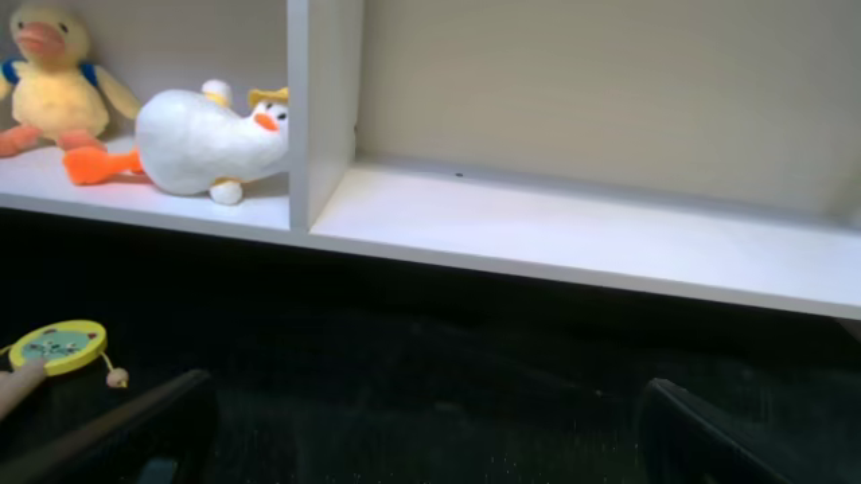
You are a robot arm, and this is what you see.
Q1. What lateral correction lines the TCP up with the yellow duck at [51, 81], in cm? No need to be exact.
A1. 32 to the left

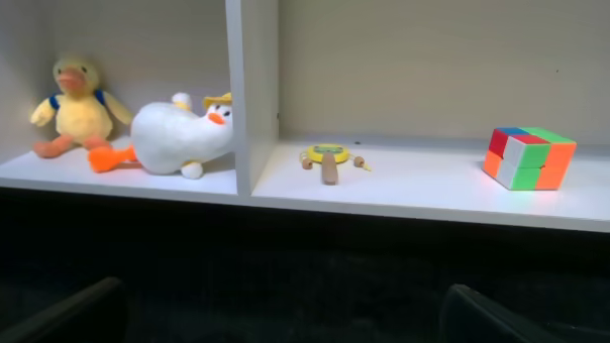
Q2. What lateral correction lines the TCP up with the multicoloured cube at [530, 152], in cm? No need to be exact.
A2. 23 to the right

